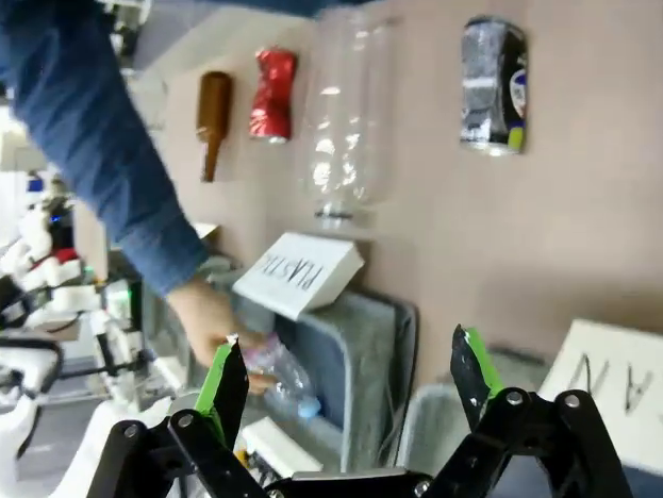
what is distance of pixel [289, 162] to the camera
20.5 inches
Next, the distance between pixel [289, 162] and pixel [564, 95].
14.2 inches
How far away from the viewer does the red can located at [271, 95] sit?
19.2 inches
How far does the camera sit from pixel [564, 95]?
10.3 inches
